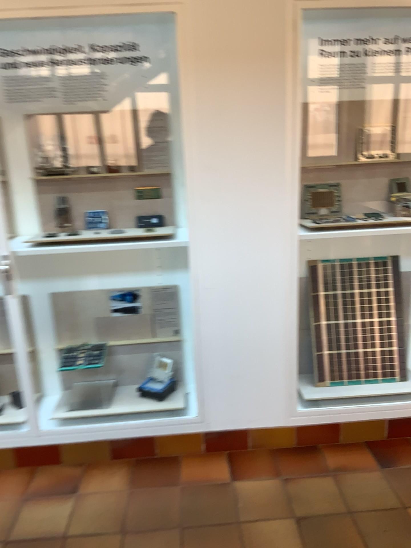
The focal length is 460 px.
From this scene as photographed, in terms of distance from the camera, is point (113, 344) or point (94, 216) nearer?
point (94, 216)

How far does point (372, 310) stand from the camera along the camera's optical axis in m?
2.63

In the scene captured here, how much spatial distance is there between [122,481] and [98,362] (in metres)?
0.68

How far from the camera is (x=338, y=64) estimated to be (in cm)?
237

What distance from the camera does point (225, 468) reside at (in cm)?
231

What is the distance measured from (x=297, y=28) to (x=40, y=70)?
1276 millimetres

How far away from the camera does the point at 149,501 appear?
2.12 meters

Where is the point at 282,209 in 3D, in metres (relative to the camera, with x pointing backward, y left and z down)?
(-2.17, -0.37, -0.27)

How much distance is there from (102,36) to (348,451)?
2.42 meters

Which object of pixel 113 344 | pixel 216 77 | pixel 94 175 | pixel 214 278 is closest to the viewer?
pixel 216 77

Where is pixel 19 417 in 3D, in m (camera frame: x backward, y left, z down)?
(-2.38, 0.96, 0.77)

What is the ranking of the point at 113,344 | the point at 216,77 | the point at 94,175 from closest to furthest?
the point at 216,77 → the point at 94,175 → the point at 113,344

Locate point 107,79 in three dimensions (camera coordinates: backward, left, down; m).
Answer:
(-2.31, 0.49, -0.95)

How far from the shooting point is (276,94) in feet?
6.57

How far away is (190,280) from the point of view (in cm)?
223

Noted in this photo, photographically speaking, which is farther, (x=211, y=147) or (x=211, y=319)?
(x=211, y=319)

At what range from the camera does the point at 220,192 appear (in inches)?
83.3

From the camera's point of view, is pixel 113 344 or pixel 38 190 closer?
pixel 38 190

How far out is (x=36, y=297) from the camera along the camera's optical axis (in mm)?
2574

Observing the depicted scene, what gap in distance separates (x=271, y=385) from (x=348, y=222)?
0.94 m

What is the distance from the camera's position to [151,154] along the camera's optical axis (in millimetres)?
2344

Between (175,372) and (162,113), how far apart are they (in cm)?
146

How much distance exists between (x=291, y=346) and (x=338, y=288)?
1.50 feet
